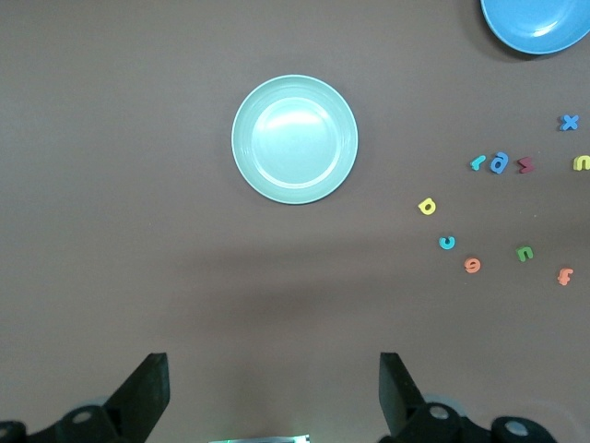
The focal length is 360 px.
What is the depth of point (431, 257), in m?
0.624
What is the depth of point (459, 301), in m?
0.639
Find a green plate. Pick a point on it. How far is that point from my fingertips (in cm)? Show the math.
Where the fingertips would meet: pixel (275, 360), depth ≈ 16.4 cm
Green plate: pixel (293, 133), depth ≈ 57.5 cm
Forward = object depth − fingertip depth = 57.5 − 16.4 = 41.1 cm
Right of the fingertips ≈ 0.4 cm
Down from the fingertips ≈ -21.1 cm
Distance = √(forward² + right² + down²) = √(41.1² + 0.4² + (-21.1)²) = 46.2 cm
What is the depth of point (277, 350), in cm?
64.7
